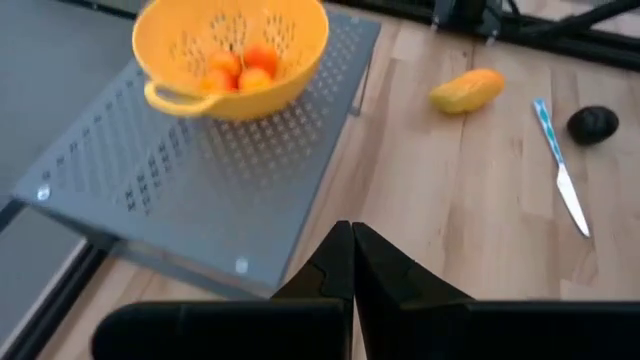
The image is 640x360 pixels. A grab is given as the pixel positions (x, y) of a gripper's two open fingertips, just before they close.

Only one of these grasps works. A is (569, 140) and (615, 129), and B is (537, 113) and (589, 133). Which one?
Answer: A

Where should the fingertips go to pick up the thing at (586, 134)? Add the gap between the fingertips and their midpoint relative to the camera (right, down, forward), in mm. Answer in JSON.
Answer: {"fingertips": [[564, 112], [611, 146]], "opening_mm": 77, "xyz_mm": [397, -81, 480]}

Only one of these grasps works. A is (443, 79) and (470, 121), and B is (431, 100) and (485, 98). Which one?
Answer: A

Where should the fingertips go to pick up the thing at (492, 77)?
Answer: [[446, 78], [485, 116]]

